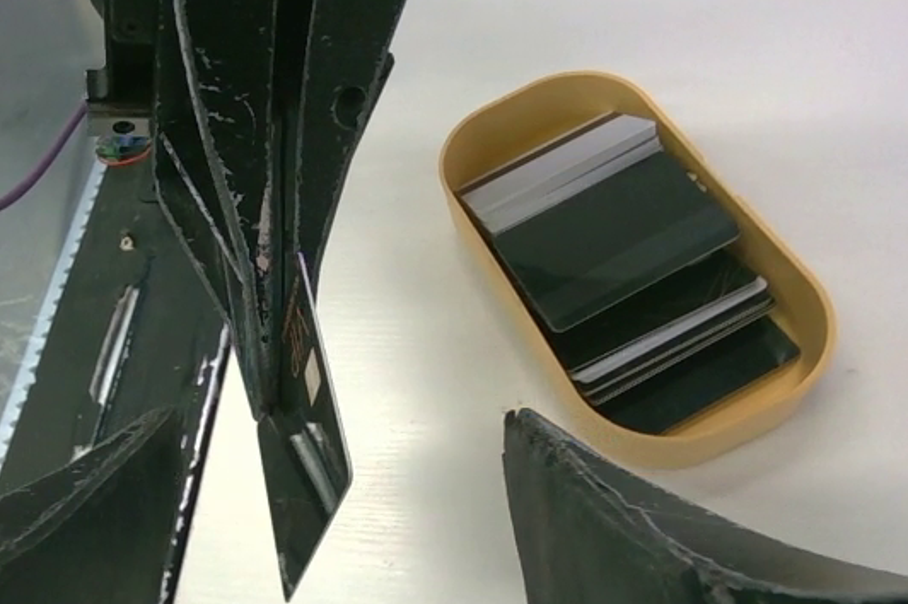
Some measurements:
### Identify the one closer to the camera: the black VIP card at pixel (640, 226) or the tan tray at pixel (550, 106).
the black VIP card

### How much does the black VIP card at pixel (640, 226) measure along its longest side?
3.3 in

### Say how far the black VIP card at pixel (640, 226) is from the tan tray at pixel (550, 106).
3.5 in

